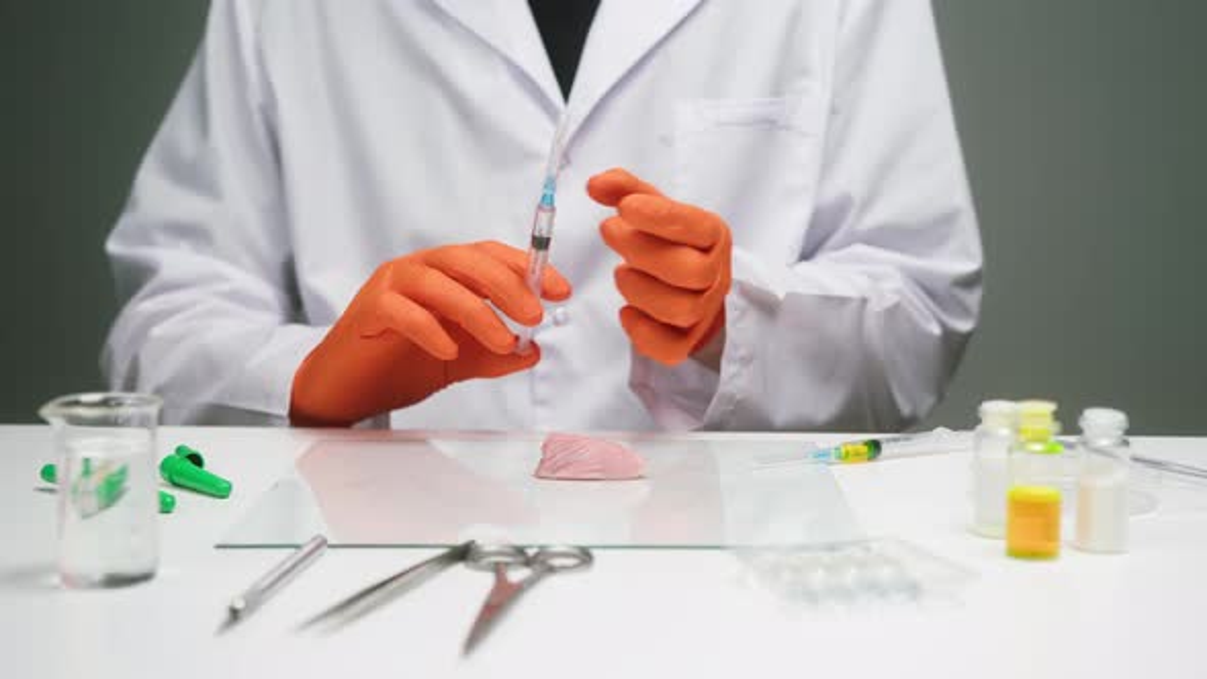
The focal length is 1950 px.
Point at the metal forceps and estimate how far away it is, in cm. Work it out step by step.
Position in the image: (389, 587)
Edges: (303, 628), (473, 545)
Apparent size = sqrt((473 - 303)^2 + (628 - 545)^2) = 189 px
Physical size: about 7.9 cm
Distance from the camera = focal length * physical size / apparent size = 1950 * 7.9 / 189 = 81.5 cm
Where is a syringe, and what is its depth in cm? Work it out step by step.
Position in the image: (543, 223)
Edges: (522, 352), (563, 113)
Apparent size = sqrt((563 - 522)^2 + (352 - 113)^2) = 242 px
Physical size: about 13.8 cm
Distance from the camera = focal length * physical size / apparent size = 1950 * 13.8 / 242 = 111.2 cm
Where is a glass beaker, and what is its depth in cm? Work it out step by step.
Position in the image: (107, 487)
Edges: (103, 393), (109, 585)
Apparent size = sqrt((109 - 103)^2 + (585 - 393)^2) = 192 px
Physical size: about 8.2 cm
Distance from the camera = focal length * physical size / apparent size = 1950 * 8.2 / 192 = 83.3 cm
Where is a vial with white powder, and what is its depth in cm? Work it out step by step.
Position in the image: (1103, 481)
Edges: (1101, 551), (1105, 408)
Apparent size = sqrt((1105 - 1101)^2 + (551 - 408)^2) = 143 px
Physical size: about 6.6 cm
Distance from the camera = focal length * physical size / apparent size = 1950 * 6.6 / 143 = 90.0 cm
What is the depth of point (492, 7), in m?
1.404
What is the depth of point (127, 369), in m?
1.367
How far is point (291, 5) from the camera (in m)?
1.454
